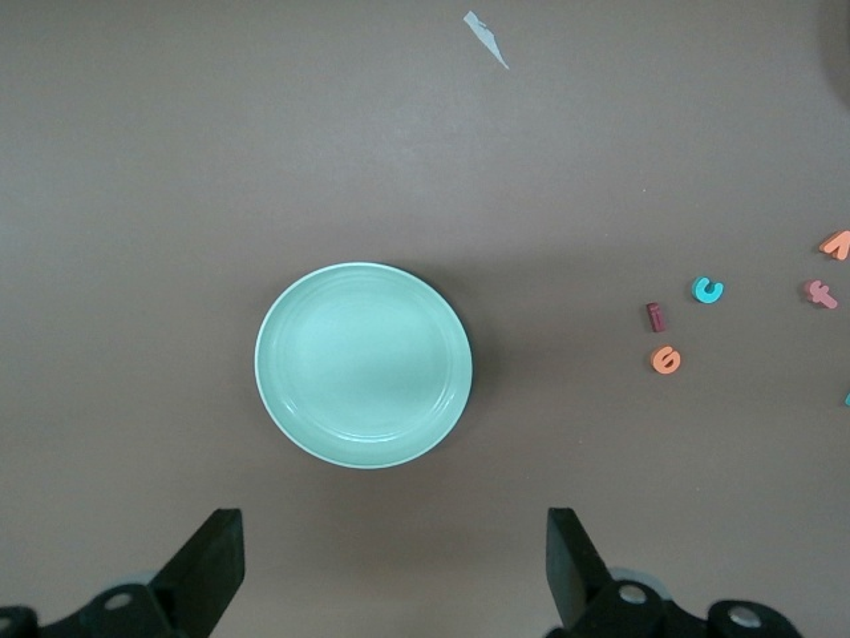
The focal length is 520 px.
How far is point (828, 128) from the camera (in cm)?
43.7
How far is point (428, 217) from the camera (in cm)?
45.9
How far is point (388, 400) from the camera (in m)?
0.49
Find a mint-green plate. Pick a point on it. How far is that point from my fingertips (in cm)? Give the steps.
Where the fingertips would meet: at (396, 519), depth ≈ 16.4 cm
Mint-green plate: at (364, 358), depth ≈ 48.5 cm
Ahead = object depth - fingertip depth = 48.5 - 16.4 = 32.1 cm
Right of the fingertips ≈ -5.0 cm
Down from the fingertips ≈ -3.1 cm
Straight-line distance = √(ahead² + right² + down²) = √(32.1² + (-5.0)² + (-3.1)²) = 32.6 cm
